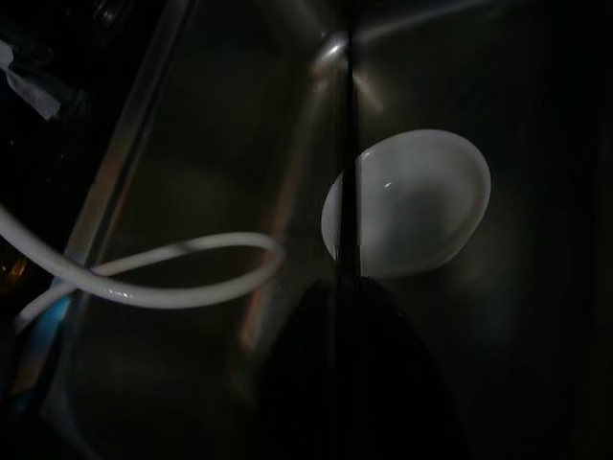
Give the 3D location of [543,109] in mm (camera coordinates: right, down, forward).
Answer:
(191, -97, 316)

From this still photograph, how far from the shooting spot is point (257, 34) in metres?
0.440

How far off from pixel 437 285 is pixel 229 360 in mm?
194

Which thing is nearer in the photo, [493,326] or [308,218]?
[493,326]

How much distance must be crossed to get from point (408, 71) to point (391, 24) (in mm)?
72

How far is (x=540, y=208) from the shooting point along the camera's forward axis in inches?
11.23

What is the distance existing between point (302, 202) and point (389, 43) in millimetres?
213

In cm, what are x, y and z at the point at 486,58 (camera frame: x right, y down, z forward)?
(16.7, -16.1, 36.7)

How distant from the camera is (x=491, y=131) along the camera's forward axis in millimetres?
334

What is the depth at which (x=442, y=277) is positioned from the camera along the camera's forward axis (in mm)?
303

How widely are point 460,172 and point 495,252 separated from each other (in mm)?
69

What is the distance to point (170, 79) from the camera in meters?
0.351

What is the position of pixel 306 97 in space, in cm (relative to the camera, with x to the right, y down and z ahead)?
(-0.5, -15.9, 46.8)

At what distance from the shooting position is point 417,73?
0.407 meters

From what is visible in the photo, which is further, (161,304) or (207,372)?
(207,372)

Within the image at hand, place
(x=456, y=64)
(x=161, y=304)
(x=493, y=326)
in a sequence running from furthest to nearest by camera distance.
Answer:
(x=456, y=64) → (x=493, y=326) → (x=161, y=304)

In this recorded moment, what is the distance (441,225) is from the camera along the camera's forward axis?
0.313 metres

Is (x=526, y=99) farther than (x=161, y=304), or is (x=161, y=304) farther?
(x=526, y=99)

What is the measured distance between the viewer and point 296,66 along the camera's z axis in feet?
1.575

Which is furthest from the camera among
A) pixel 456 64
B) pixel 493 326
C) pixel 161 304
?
pixel 456 64

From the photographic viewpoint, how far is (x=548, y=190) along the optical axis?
288 millimetres

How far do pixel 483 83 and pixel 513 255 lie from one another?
171 millimetres

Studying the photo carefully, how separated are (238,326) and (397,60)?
1.075 feet
